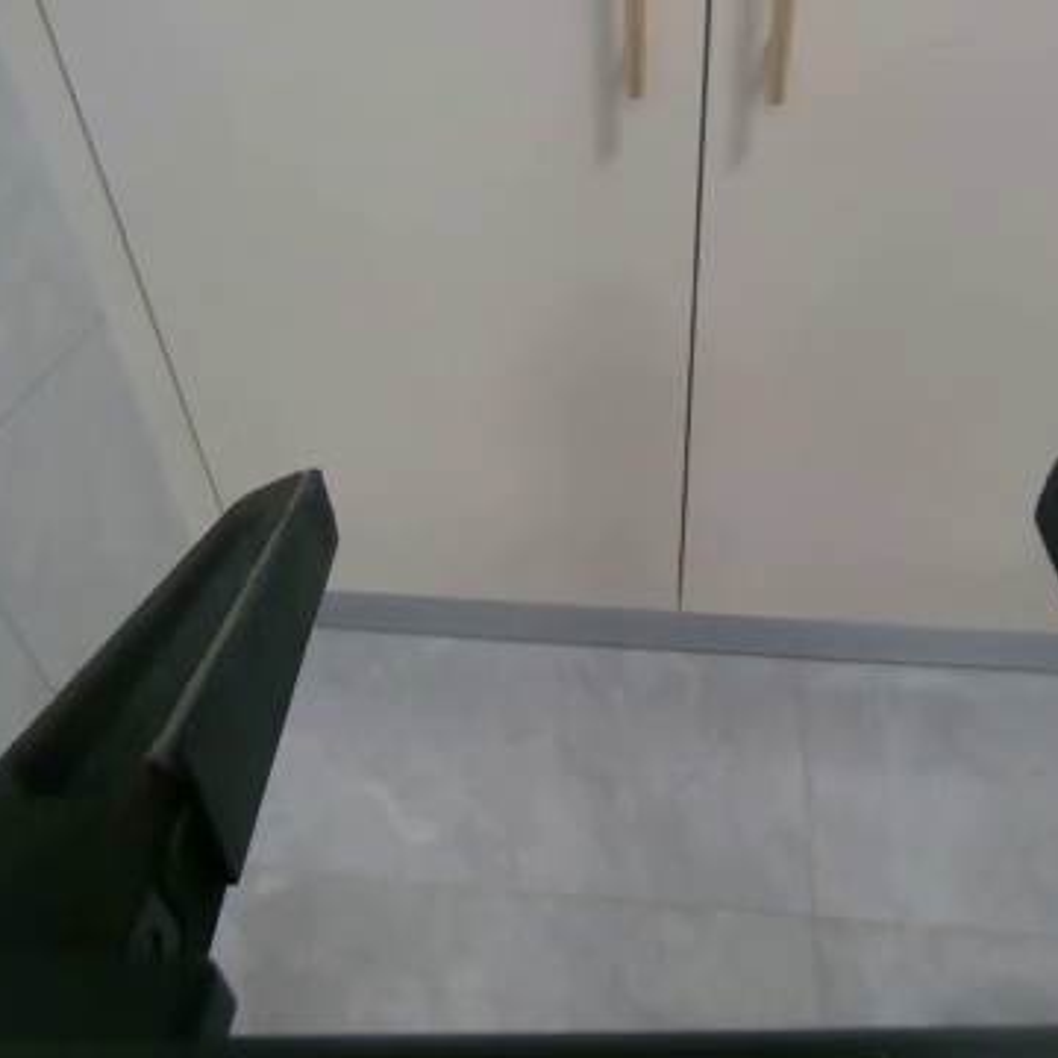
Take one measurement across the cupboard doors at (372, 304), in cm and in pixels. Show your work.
Real size ≈ 39.7 cm
Opposite edges: (151, 304), (689, 304)
Size in the image = 689 − 151 = 538 px
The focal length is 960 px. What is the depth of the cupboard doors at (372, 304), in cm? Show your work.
Distance from the camera = focal length × real size / size in the image = 960 × 39.7 / 538 = 70.8 cm
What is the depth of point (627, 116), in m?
0.590
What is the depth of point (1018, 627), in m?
0.877
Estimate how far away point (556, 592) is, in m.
0.894
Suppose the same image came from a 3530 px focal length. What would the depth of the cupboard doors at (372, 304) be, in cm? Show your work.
Distance from the camera = focal length × real size / size in the image = 3530 × 39.7 / 538 = 260.5 cm
